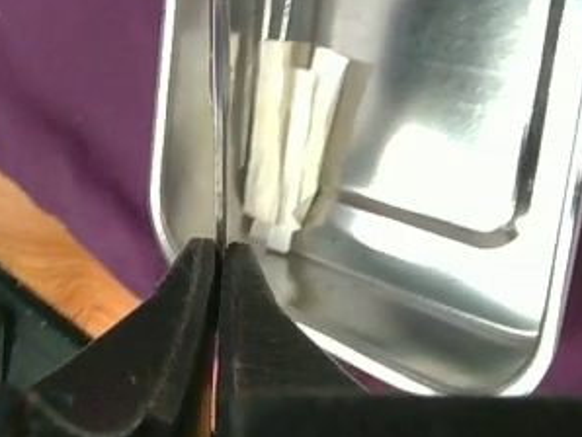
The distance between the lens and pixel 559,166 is 22.3 centimetres.
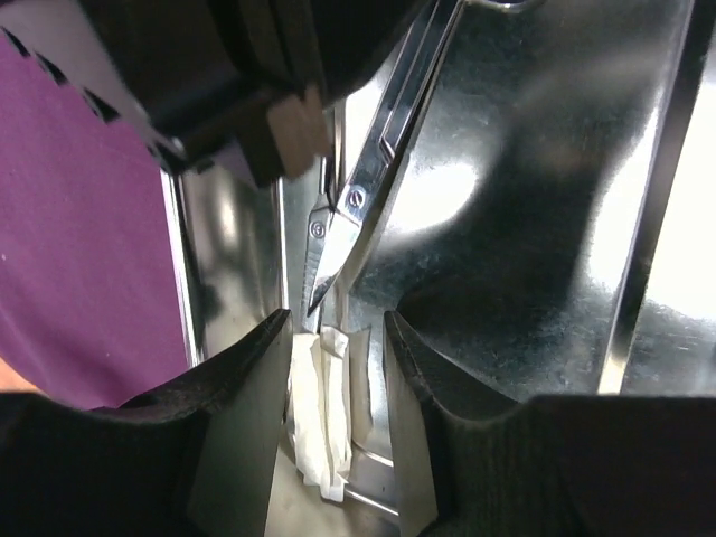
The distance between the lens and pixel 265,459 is 10.7 centimetres.
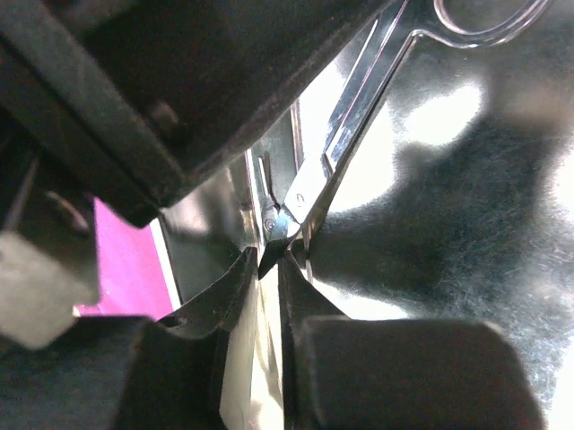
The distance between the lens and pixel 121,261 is 26.4 centimetres.
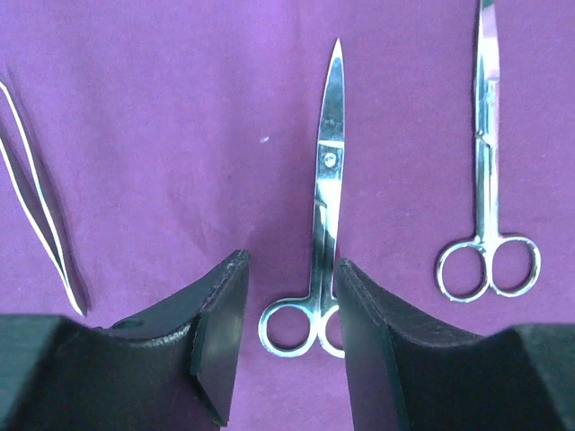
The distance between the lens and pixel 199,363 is 7.5 centimetres.
